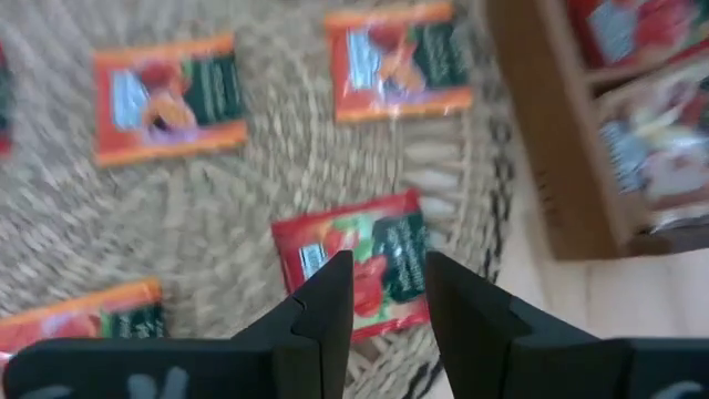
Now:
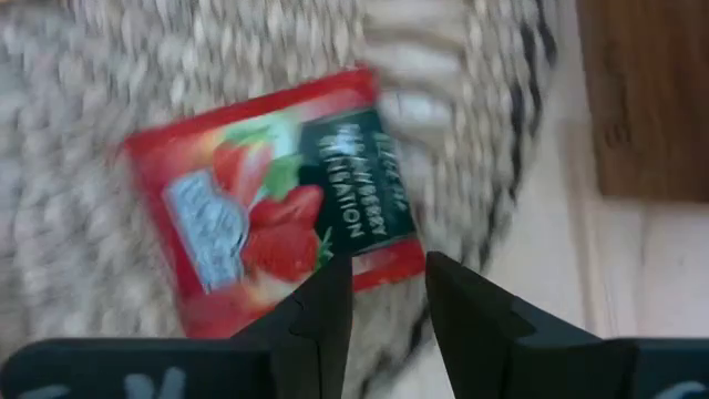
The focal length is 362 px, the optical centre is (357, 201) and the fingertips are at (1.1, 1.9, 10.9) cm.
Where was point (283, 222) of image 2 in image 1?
[362, 277]
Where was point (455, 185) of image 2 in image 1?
[462, 254]
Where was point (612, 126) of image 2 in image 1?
[551, 212]
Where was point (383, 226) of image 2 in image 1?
[422, 283]
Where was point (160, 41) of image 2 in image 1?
[288, 170]
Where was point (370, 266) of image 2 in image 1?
[413, 311]
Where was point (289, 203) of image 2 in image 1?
[367, 265]
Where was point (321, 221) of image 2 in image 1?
[385, 278]
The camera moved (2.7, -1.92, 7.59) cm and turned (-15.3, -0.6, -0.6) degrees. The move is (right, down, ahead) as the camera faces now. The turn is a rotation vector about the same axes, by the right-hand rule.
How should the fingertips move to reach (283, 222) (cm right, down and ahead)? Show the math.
In image 1: (362, 277)
Lens distortion: small
Without the rotation = (362, 277) rotated by (15.3, 0.6, 0.6) degrees = (365, 179)
Disparity in x = 365 − 283 = 82 px
Pixels from centre = 365 − 357 = 8 px
Depth = (focal length × move right − pixels from centre × move ahead) / disparity = (362 × 2.7 − 8 × 7.59) / 82 = (977.4 − 60.72) / 82 = 916.68 / 82 = 11.2 cm
Right of the camera = (x − centre x) × depth / focal length = (283 − 357) × 11.2 / 362 = -2.3 cm
Down from the camera = (y − centre y) × depth / focal length = (222 − 201) × 11.2 / 362 = 0.6 cm
From the fingertips = (right, down, depth) − fingertips = (-2.3, 0.6, 11.2) − (1.1, 1.9, 10.9) = (-3.4, -1.3, 0.3) cm
Would closing now pinch that exact spot? maybe
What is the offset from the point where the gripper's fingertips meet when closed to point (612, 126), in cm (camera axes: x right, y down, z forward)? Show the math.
In image 1: (551, 212)
Lens distortion: small
Without the rotation = (551, 212) rotated by (15.3, 0.6, 0.6) degrees = (562, 116)
Disparity in x = 562 − 612 = -50 px
Pixels from centre = 562 − 357 = 205 px
Depth = (focal length × move right − pixels from centre × move ahead) / disparity = (362 × 2.7 − 205 × 7.59) / (-50) = (977.4 − 1555.95) / (-50) = -578.55 / (-50) = 11.6 cm
Right of the camera ≈ 8.3 cm
Down from the camera ≈ -2.4 cm
From the fingertips = (right, down, depth) − fingertips = (8.3, -2.4, 11.6) − (1.1, 1.9, 10.9) = (7.2, -4.3, 0.7) cm
Would closing now pinch that exact spot? no
